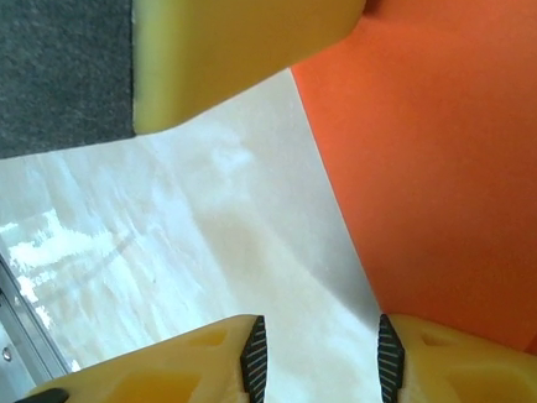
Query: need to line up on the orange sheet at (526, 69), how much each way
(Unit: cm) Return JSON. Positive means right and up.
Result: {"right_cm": 2.7, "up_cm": 5.4}
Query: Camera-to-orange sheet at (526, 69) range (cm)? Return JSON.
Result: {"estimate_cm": 6.6}
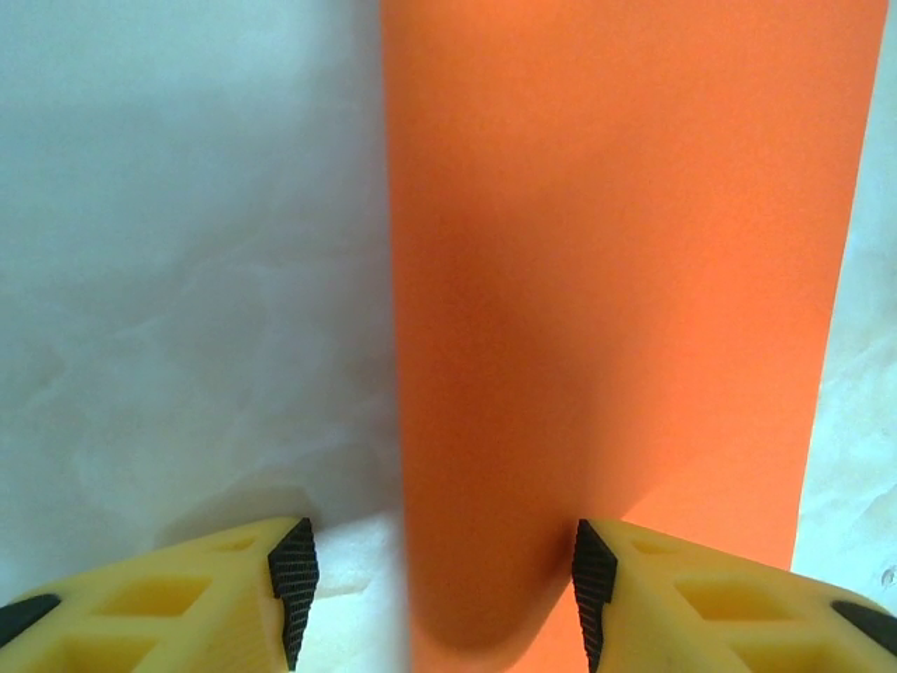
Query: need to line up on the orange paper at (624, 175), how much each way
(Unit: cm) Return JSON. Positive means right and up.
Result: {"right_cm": 2.9, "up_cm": 5.7}
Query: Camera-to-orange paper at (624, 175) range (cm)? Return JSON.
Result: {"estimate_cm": 8.8}
